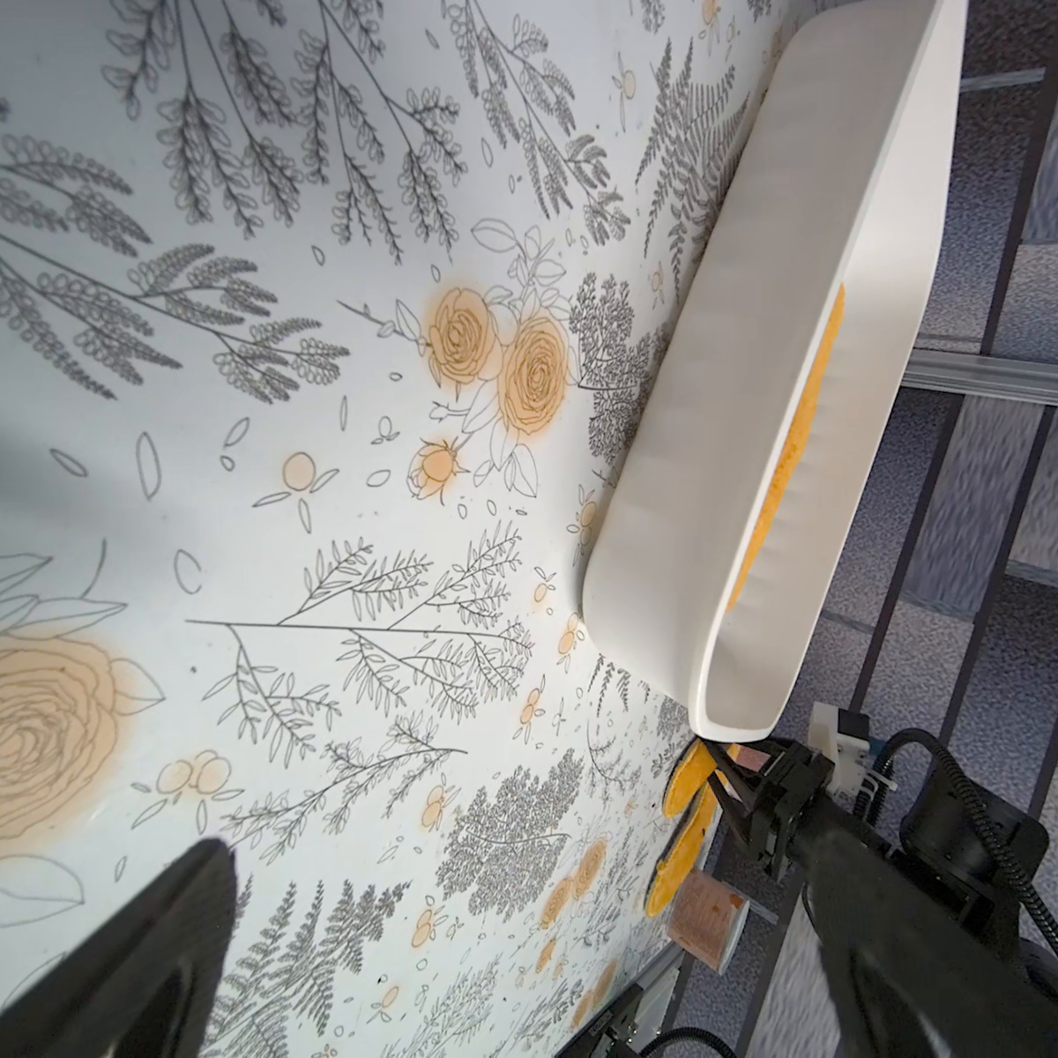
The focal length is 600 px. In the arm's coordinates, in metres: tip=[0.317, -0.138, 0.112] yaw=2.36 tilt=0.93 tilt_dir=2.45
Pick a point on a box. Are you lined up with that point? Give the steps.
Box: at (740, 367)
Where the gripper would land, going straight down: (214, 655)
Offset right in the picture: about 0.203 m
Offset up in the picture: about 0.045 m
Picture right, in the arm's axes = (cos(yaw), sin(yaw)) = (cos(2.36), sin(2.36)) = (-0.710, 0.704)
Picture up, in the arm's axes = (-sin(yaw), cos(yaw)) = (-0.704, -0.710)
Move = offset right * picture right + offset up * picture up = 0.203 * (-0.710, 0.704) + 0.045 * (-0.704, -0.710) = (-0.176, 0.111) m
Goal = tip + move = (0.317, -0.138) + (-0.176, 0.111) = (0.141, -0.027) m
Length of the move = sqrt((-0.176)^2 + 0.111^2) = 0.208 m
Lined up (within 0.02 m)? 0.208 >= 0.02, so no
